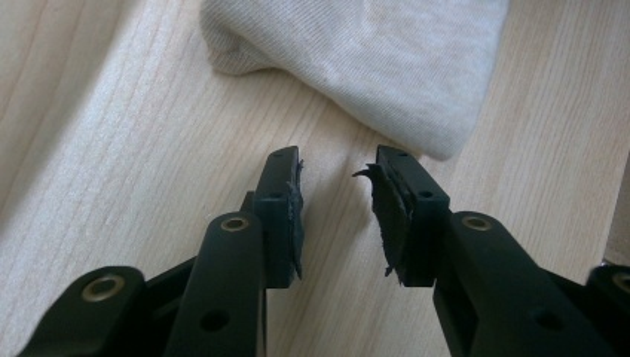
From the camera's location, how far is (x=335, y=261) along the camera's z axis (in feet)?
0.36

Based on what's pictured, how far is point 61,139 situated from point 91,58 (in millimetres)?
27

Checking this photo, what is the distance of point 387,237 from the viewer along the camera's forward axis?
0.291ft

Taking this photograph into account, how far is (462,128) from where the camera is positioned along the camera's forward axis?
9.9 centimetres

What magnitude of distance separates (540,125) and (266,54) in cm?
11.4

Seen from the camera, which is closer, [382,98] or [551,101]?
[382,98]

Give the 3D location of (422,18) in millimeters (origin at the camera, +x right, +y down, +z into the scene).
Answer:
(33, -48, 96)

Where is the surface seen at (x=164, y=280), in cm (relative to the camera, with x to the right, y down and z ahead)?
(-3.1, 2.1, 6.6)

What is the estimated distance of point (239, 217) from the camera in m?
0.07

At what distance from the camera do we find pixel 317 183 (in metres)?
0.11

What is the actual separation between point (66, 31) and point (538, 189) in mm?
178

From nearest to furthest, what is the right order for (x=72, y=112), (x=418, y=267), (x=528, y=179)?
1. (x=418, y=267)
2. (x=72, y=112)
3. (x=528, y=179)

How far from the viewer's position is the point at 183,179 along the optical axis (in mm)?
103

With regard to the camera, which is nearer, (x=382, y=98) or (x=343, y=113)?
(x=382, y=98)

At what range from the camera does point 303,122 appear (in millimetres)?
112

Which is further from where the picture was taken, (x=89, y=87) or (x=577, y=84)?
(x=577, y=84)

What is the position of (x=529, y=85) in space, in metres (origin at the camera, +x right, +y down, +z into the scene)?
(0.089, -0.038, 0.132)

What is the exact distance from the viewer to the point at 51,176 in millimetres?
96

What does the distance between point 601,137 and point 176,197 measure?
17.2 cm

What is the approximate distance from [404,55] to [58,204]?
4.42 inches

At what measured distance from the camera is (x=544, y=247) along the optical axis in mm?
126

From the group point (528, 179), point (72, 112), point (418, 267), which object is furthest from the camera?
point (528, 179)

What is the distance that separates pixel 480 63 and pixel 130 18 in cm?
11.3
